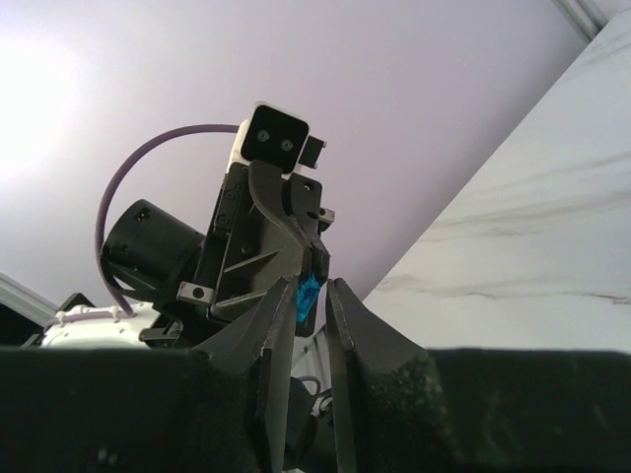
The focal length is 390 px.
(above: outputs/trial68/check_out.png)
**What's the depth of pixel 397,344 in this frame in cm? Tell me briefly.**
About 8 cm.

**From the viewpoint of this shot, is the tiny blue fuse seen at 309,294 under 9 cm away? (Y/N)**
N

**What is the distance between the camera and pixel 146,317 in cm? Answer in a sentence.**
It's roughly 37 cm from the lens.

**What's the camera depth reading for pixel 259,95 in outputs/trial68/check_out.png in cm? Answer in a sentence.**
It's roughly 66 cm from the lens.

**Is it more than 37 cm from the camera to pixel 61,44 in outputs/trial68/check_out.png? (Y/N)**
Y

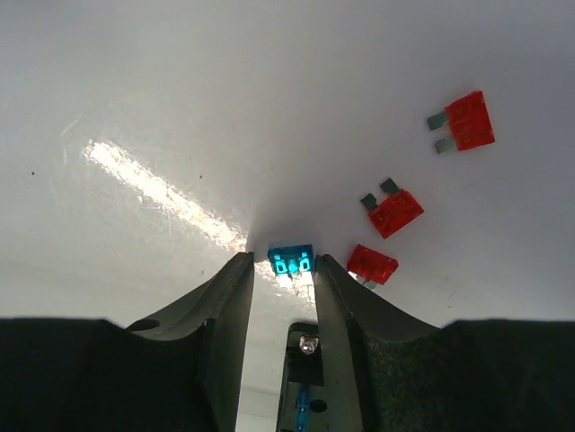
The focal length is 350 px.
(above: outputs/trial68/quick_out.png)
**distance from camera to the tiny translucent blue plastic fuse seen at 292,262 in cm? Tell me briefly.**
Looks like 15 cm.

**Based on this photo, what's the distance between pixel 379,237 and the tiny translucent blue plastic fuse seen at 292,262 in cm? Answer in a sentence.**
They're about 4 cm apart.

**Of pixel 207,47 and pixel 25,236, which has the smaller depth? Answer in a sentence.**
Pixel 207,47 is closest.

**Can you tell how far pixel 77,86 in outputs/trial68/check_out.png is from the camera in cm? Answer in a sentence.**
It's roughly 62 cm from the lens.

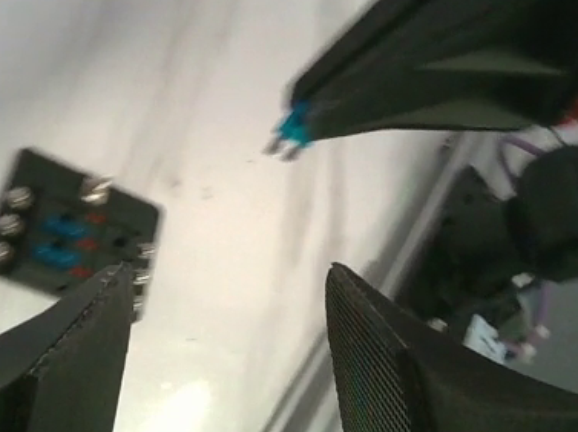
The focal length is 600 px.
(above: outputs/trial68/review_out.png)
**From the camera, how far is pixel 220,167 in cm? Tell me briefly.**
38 cm from the camera.

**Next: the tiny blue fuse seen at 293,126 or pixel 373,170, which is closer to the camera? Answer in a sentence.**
The tiny blue fuse seen at 293,126 is nearer the lens.

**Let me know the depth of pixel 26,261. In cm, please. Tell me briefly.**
About 26 cm.

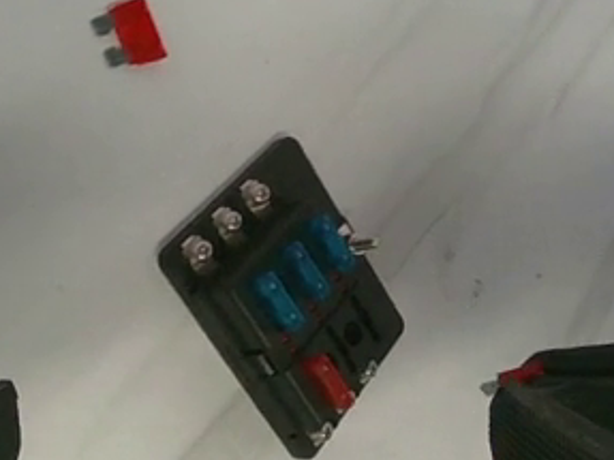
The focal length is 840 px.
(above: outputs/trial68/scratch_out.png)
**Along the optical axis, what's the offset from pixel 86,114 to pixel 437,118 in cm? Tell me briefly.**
Approximately 11 cm.

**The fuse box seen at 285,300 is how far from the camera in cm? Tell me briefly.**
24 cm or so.

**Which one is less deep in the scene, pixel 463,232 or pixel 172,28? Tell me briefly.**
Pixel 172,28.

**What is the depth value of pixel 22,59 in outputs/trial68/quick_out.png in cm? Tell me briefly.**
Maybe 13 cm.

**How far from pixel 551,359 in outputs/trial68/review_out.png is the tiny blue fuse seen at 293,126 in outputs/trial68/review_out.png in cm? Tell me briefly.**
Best guess: 47 cm.

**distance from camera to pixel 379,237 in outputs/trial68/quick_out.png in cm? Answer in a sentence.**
I'd estimate 15 cm.

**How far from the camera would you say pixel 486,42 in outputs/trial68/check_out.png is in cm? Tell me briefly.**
Roughly 66 cm from the viewpoint.

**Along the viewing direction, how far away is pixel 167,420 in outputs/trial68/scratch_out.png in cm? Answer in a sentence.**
I'd say 24 cm.

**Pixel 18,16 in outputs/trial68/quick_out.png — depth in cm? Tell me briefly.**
About 13 cm.

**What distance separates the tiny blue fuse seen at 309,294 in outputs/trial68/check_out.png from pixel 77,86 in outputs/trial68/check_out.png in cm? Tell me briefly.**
approx 67 cm

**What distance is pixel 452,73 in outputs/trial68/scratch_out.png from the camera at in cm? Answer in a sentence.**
I'd say 36 cm.

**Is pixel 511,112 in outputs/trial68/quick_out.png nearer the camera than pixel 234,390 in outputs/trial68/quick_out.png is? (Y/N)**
N

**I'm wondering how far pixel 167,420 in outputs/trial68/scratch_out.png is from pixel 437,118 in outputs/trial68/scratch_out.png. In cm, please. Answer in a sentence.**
It comes to 17 cm.

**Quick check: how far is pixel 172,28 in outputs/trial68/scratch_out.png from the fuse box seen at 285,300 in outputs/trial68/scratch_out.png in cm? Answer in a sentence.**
I'd say 9 cm.

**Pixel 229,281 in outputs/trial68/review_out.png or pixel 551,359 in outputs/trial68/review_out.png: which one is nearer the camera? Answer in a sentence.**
That would be pixel 229,281 in outputs/trial68/review_out.png.

